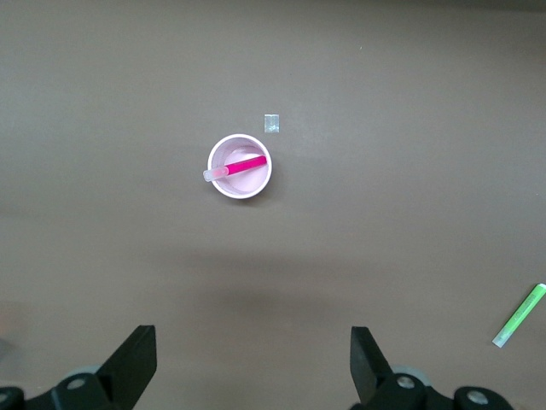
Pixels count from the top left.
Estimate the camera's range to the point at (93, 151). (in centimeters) 56.5 cm
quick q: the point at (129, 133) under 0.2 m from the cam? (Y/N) N
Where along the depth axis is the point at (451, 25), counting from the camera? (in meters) 0.534 m
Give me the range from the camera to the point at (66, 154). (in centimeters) 56.6 cm
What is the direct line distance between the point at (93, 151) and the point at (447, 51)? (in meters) 0.617 m
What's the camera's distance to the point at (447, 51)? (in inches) 21.2 in
